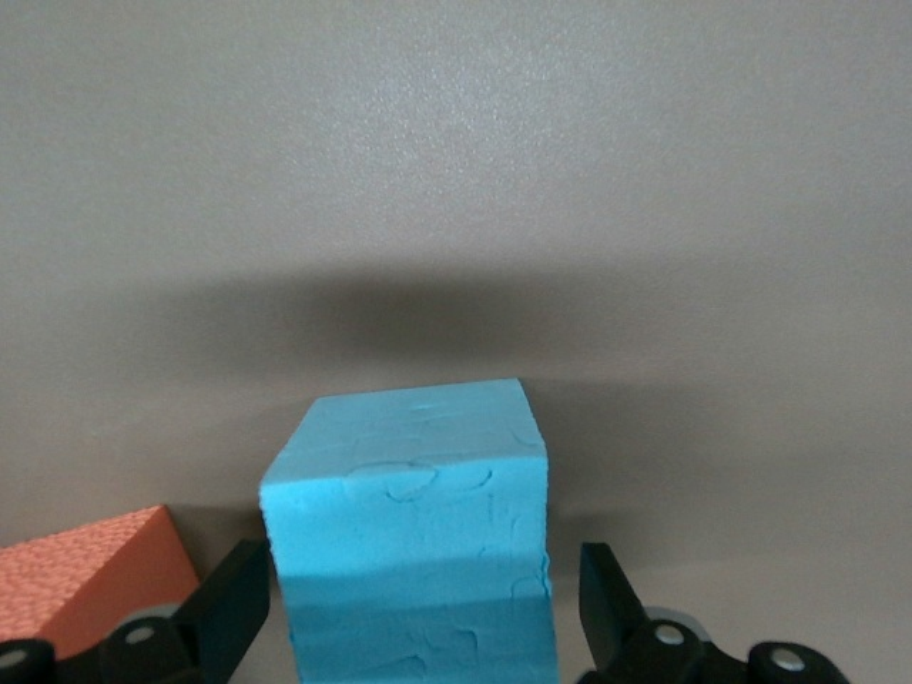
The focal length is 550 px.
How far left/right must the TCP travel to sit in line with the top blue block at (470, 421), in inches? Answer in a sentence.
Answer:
Relative to the jaws, the side-to-side position of the top blue block at (470, 421) is 0.5in right.
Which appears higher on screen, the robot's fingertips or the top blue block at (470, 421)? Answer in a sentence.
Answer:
In the camera image, the top blue block at (470, 421) appears higher than the robot's fingertips.
